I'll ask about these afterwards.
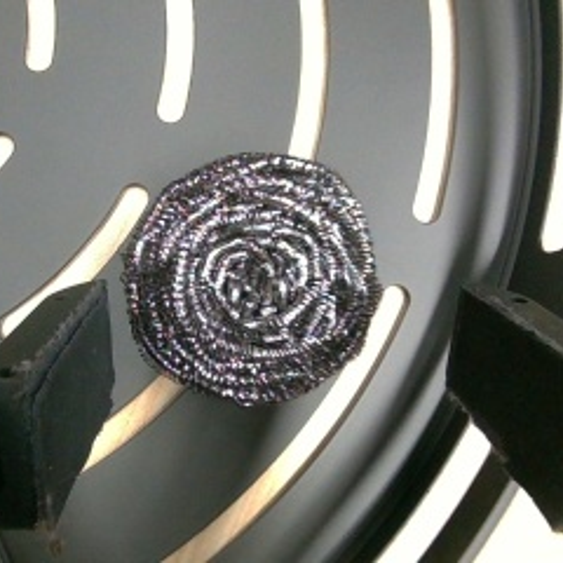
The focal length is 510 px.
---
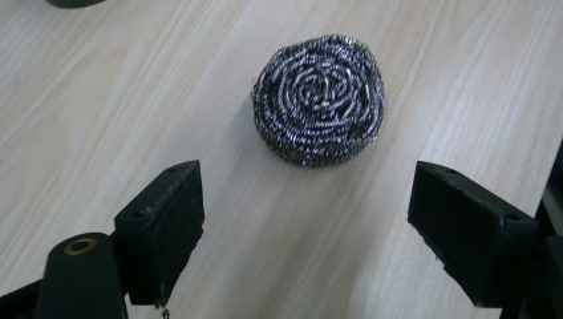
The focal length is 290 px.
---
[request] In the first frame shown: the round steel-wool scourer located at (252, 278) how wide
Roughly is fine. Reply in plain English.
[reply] 55mm
